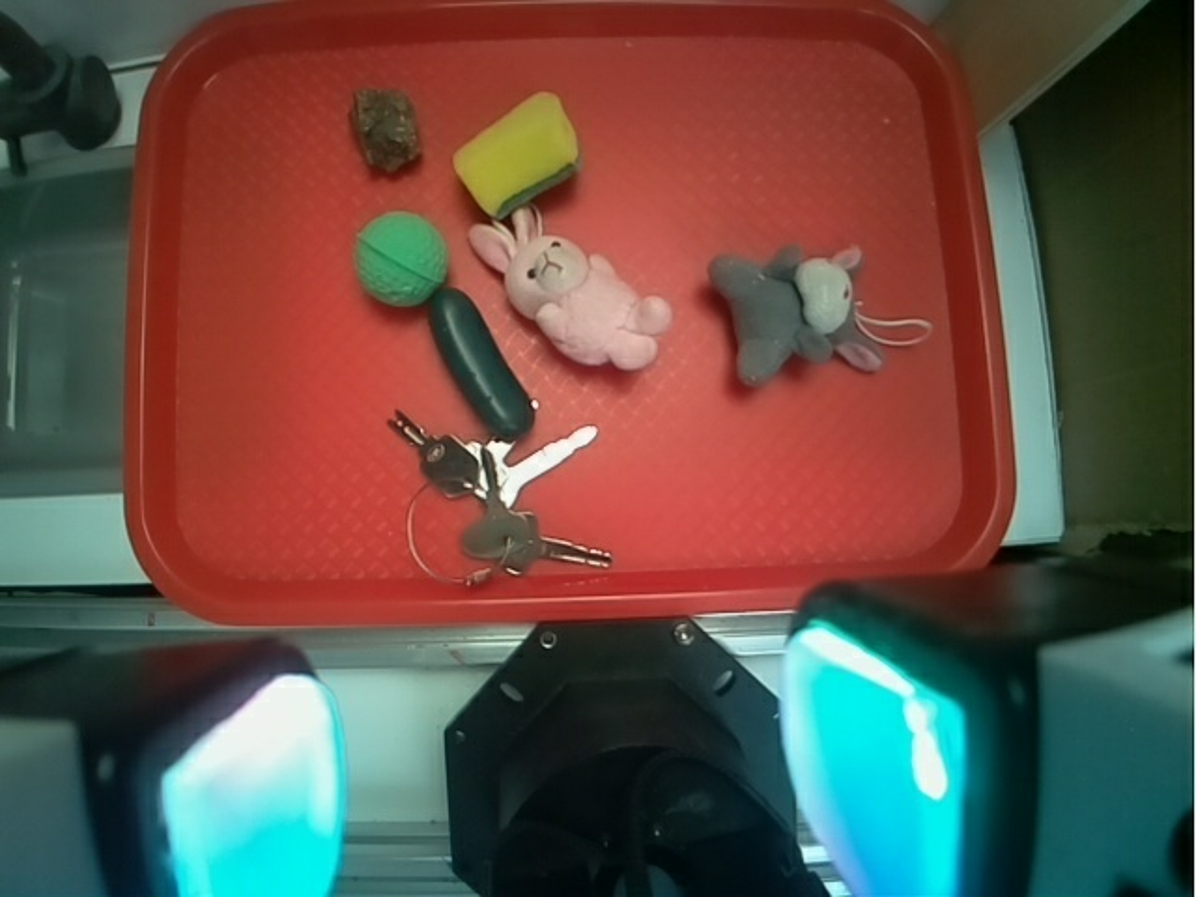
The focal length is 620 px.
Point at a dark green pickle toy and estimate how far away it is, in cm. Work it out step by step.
Location: (483, 357)
Opposite edges: (435, 294), (521, 437)
Size in pixels = √((521 − 435)² + (437 − 294)²) = 167 px
Real size ≈ 7.5 cm
Distance = focal length × real size ÷ size in pixels = 620 × 7.5 ÷ 167 = 27.8 cm
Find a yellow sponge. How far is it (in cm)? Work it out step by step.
Location: (518, 150)
Opposite edges: (467, 191), (570, 123)
Size in pixels = √((570 − 467)² + (191 − 123)²) = 123 px
Real size ≈ 5.4 cm
Distance = focal length × real size ÷ size in pixels = 620 × 5.4 ÷ 123 = 27.2 cm
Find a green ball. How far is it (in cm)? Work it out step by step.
Location: (400, 256)
Opposite edges: (401, 212), (401, 307)
Size in pixels = 307 − 212 = 95 px
Real size ≈ 4.2 cm
Distance = focal length × real size ÷ size in pixels = 620 × 4.2 ÷ 95 = 27.4 cm
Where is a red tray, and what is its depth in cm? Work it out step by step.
Location: (785, 484)
Opposite edges: (129, 313), (998, 313)
Size in pixels = 998 − 129 = 869 px
Real size ≈ 40.7 cm
Distance = focal length × real size ÷ size in pixels = 620 × 40.7 ÷ 869 = 29.0 cm
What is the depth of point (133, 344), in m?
0.272
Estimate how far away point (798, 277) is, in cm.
27.9
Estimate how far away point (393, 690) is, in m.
0.280
